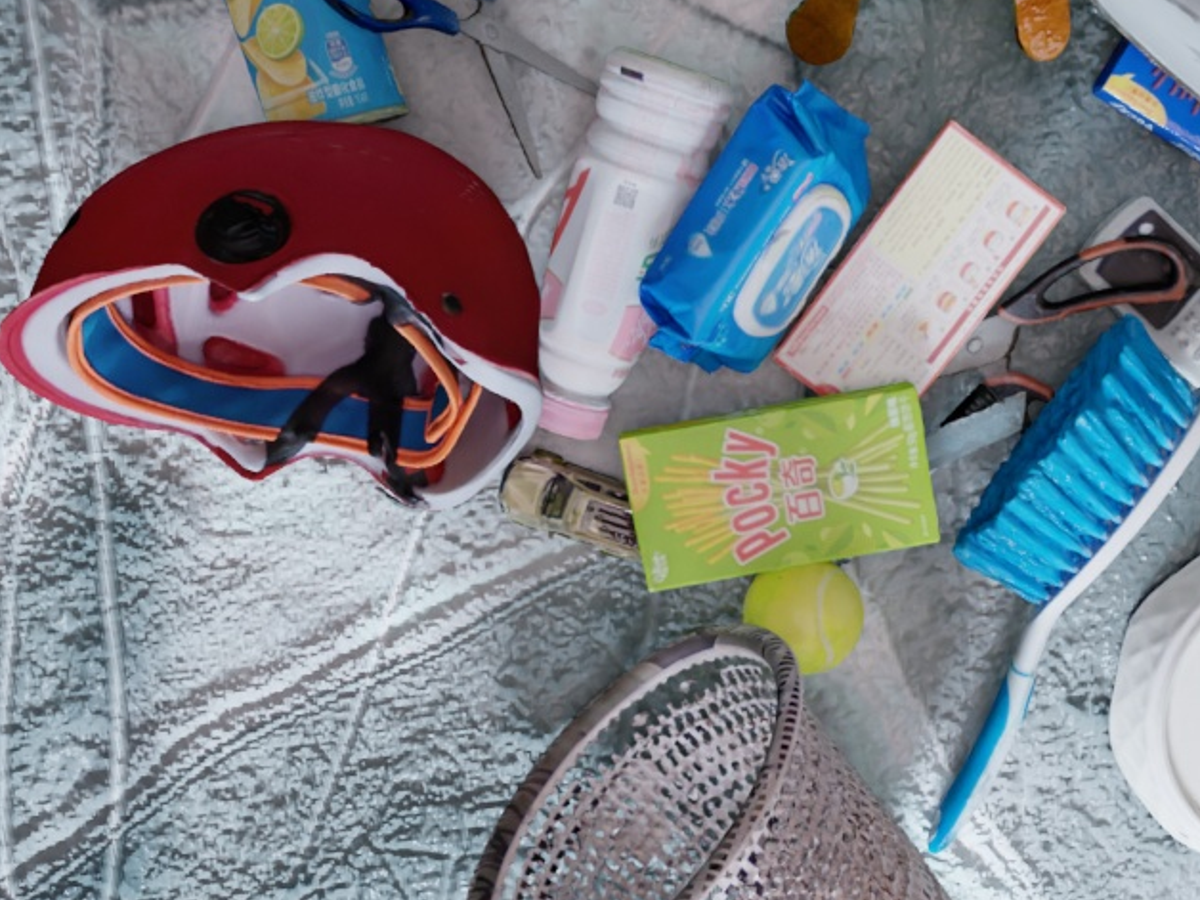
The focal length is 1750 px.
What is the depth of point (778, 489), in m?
0.901
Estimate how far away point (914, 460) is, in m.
0.947
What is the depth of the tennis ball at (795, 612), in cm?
94.8
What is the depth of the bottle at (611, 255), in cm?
90.1
